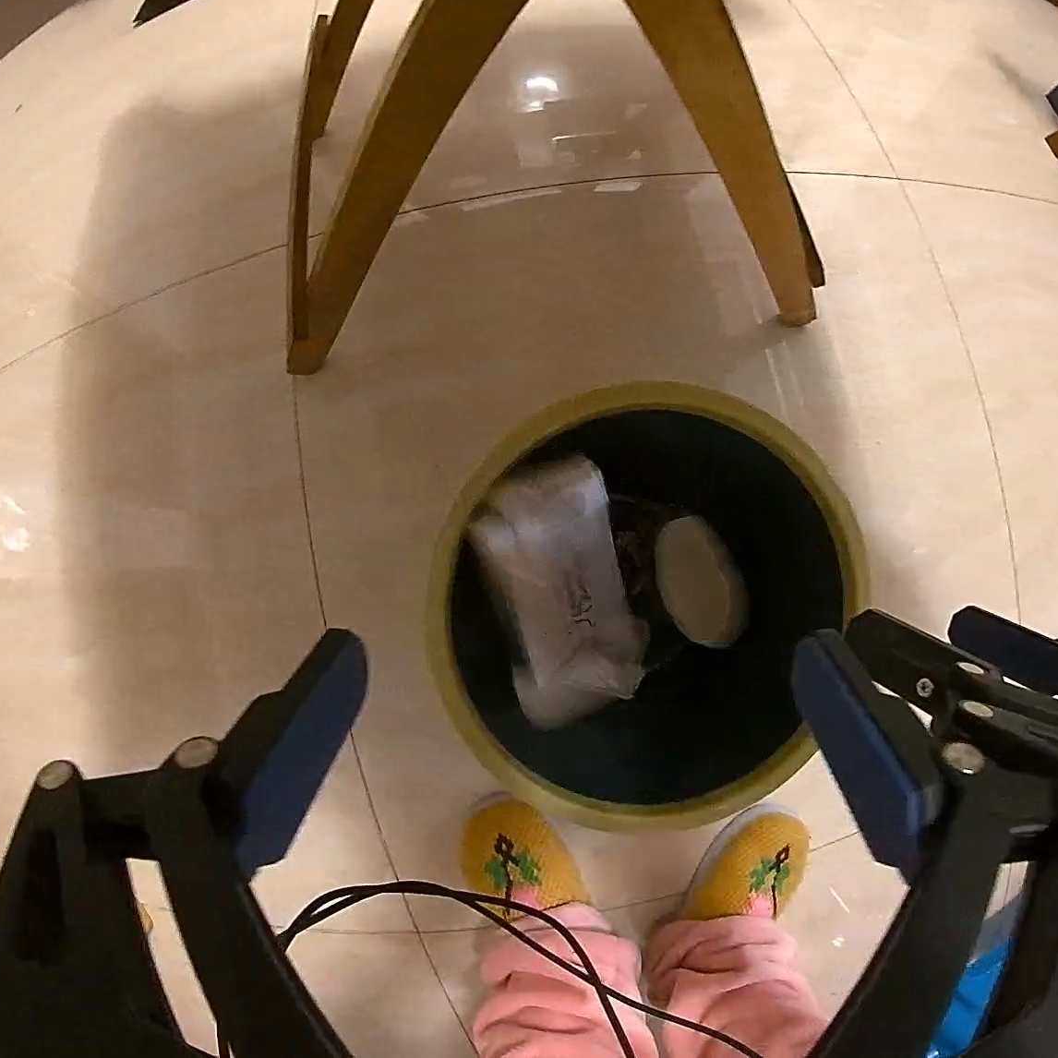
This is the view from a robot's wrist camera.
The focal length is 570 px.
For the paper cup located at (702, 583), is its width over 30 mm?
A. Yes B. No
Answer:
A
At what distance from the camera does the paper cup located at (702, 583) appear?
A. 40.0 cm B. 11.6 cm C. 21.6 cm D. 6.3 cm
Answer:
A
